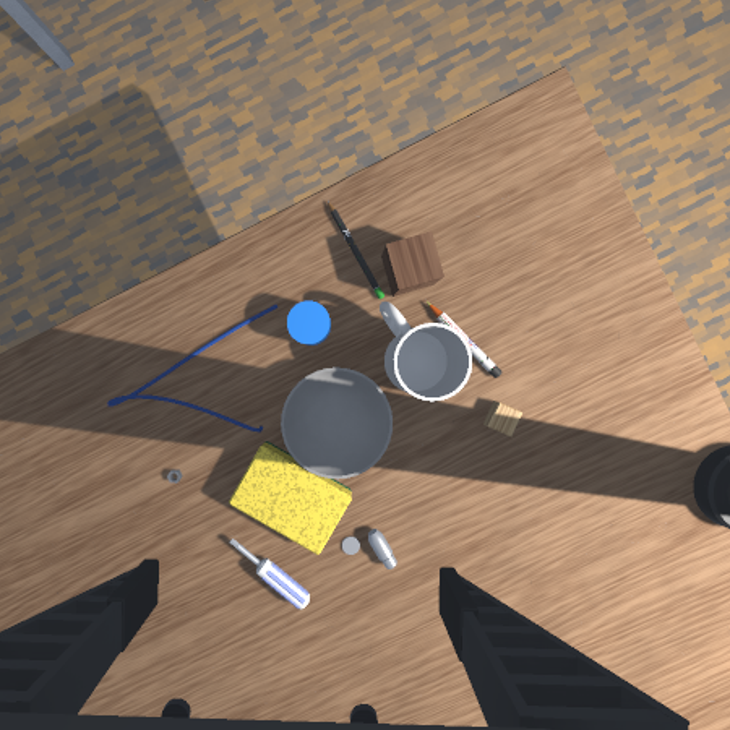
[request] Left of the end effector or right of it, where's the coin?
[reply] Right, as far as I can tell.
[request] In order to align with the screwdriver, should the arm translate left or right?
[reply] From what I can see, left.
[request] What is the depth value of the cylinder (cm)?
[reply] The cylinder sits about 39.4 cm away.
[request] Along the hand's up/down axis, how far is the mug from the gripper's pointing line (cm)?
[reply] Jog 7.6 cm up.
